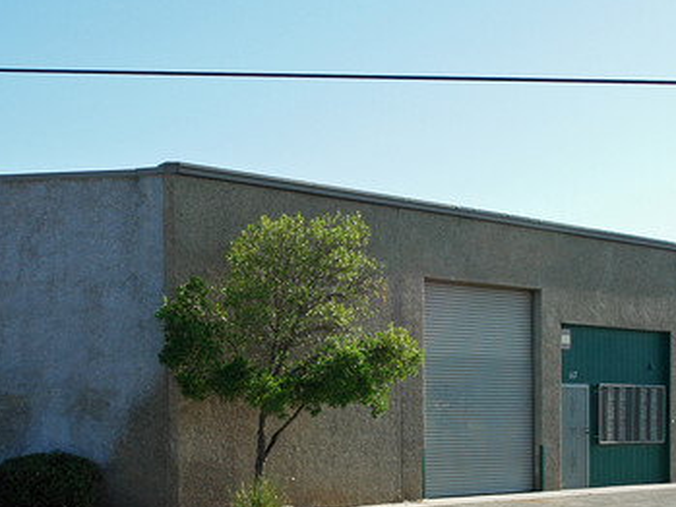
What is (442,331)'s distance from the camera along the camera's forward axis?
2162 cm

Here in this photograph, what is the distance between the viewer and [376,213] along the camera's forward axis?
67.4ft

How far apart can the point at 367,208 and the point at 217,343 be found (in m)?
4.98

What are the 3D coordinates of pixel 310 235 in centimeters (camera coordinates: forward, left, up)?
(1716, 39, 26)

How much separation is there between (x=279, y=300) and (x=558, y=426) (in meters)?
8.51

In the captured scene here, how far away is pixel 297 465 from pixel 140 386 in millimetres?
3084

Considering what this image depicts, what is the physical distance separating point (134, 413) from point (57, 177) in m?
3.82

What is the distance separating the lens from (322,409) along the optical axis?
19.0 metres

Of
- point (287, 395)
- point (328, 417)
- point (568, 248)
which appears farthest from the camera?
point (568, 248)

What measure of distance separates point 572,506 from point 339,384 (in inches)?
234

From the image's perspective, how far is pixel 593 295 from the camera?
944 inches

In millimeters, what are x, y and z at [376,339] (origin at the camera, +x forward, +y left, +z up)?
(16906, -572, -1265)

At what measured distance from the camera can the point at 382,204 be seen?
811 inches

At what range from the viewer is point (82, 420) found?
58.0ft

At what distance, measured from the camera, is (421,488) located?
20.7 m

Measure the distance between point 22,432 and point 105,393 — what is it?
4.66ft

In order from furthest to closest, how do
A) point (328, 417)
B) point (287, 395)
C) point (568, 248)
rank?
point (568, 248) > point (328, 417) > point (287, 395)

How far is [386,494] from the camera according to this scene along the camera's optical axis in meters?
20.2

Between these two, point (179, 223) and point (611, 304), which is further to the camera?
point (611, 304)

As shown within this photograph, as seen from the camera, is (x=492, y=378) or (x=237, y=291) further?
(x=492, y=378)

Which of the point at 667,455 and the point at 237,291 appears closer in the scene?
the point at 237,291

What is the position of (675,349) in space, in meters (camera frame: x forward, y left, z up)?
(25.69, -7.61, -2.16)

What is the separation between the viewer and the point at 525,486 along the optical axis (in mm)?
22565
